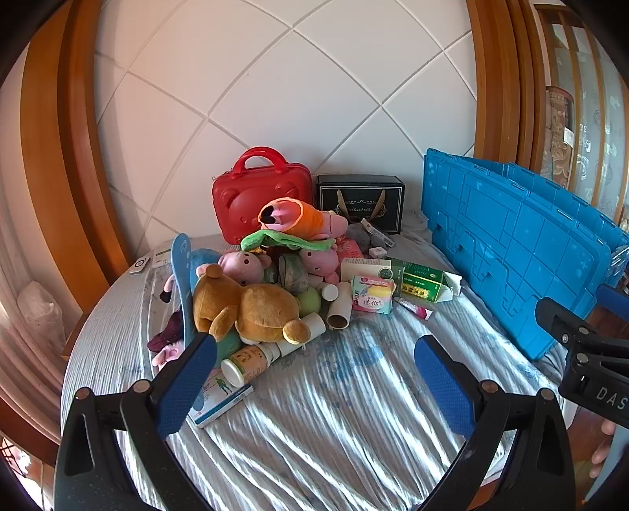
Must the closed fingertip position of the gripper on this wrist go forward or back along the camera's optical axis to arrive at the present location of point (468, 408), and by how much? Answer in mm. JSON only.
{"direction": "back", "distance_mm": 73}

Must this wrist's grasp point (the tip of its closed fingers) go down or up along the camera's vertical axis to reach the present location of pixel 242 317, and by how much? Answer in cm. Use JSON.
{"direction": "down", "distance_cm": 4.2}

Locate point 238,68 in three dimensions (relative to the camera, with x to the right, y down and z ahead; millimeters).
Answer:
(-239, -631, 555)

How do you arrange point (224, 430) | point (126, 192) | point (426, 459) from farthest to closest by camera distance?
point (126, 192) > point (224, 430) > point (426, 459)

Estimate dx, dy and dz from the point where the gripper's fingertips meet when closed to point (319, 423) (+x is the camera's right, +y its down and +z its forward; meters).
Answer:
(0.009, 0.206, 0.182)

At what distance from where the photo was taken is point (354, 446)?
27.2cm

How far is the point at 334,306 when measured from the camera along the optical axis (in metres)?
0.470

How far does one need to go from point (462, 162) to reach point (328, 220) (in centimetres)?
35.4

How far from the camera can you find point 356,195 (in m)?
0.719

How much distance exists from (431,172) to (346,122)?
347mm

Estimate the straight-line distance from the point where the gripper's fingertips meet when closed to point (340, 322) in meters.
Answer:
0.354

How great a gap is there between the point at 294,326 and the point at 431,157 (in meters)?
0.570

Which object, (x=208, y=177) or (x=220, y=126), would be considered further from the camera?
(x=208, y=177)

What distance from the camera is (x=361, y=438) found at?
28.2 cm

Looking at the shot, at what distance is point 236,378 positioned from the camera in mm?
334

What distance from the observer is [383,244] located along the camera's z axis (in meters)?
0.690

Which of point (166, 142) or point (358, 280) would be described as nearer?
point (358, 280)

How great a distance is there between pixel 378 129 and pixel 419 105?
211 millimetres

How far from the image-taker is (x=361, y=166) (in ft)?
2.694

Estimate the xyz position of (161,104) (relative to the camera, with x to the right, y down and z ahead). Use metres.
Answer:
(-0.511, -0.544, 0.555)

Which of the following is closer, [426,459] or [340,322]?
[426,459]

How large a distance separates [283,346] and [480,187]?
1.643ft

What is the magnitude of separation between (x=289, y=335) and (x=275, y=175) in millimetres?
462

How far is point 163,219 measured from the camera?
79.1 centimetres

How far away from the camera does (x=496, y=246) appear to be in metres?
0.372

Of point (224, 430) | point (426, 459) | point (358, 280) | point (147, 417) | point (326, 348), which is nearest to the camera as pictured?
point (147, 417)

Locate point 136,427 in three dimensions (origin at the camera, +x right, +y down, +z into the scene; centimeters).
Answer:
(-5.1, 4.7, 4.4)
